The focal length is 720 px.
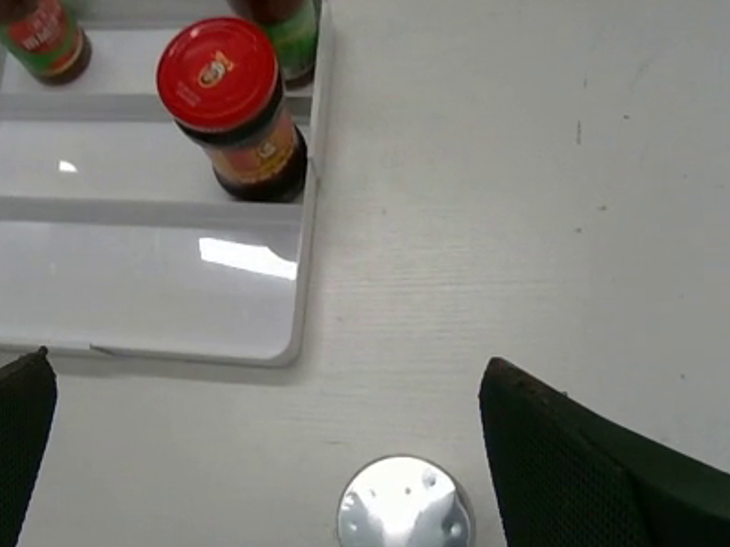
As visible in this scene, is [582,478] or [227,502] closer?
[582,478]

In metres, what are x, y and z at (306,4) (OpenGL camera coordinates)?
(-0.038, 0.170, -0.454)

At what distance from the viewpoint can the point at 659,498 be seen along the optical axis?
0.265 feet

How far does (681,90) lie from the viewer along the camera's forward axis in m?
0.502

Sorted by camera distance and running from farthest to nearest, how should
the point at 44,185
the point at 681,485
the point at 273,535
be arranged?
the point at 44,185
the point at 273,535
the point at 681,485

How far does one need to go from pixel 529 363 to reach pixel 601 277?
0.072 m

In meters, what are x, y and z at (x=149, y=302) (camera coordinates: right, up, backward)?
(-0.152, -0.021, -0.492)

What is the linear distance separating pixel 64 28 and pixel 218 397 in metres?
0.289

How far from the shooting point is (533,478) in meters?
0.118

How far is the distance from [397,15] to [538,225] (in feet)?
0.625

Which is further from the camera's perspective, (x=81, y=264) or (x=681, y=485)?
(x=81, y=264)

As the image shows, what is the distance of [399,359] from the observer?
1.542 ft

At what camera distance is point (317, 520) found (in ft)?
1.468

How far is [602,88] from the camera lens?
0.508 meters

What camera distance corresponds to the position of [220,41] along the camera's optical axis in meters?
0.386

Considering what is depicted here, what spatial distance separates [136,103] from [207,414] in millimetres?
234

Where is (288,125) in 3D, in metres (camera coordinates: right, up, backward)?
(-0.047, 0.090, -0.437)

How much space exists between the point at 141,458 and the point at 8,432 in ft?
1.214

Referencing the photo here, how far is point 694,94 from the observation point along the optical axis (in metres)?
0.500

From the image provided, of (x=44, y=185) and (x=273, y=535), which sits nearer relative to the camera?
(x=273, y=535)

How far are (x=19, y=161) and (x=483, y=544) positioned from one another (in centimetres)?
42.9

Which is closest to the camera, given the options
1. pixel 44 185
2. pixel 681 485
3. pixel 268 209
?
pixel 681 485

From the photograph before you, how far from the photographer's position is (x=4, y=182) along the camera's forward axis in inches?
20.68
